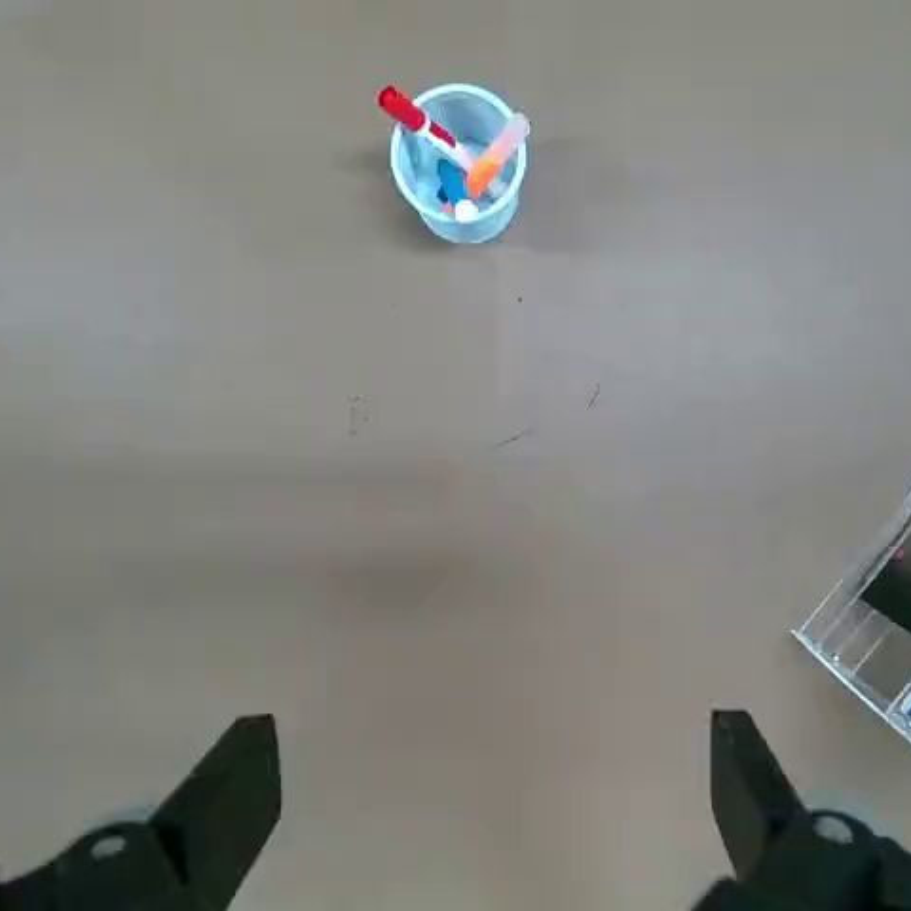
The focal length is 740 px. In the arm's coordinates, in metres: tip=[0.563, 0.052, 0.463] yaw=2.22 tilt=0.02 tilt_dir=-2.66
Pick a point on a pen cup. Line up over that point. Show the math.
Pen cup: pixel (456, 158)
Going straight down, the gripper lands at: (531, 473)
Offset right in the picture ≈ -0.049 m
Offset up in the picture ≈ 0.230 m
Picture right, in the arm's axes = (cos(yaw), sin(yaw)) = (cos(2.22), sin(2.22)) = (-0.605, 0.797)
Picture up, in the arm's axes = (-sin(yaw), cos(yaw)) = (-0.797, -0.605)
Move = offset right × picture right + offset up × picture up = -0.049 × (-0.605, 0.797) + 0.230 × (-0.797, -0.605) = (-0.154, -0.178) m
Target = tip + move = (0.563, 0.052) + (-0.154, -0.178) = (0.409, -0.126) m
Length of the move = √((-0.154)² + (-0.178)²) = 0.235 m
Lined up to begin with (within 0.02 m)? 0.235 ≥ 0.02, so no
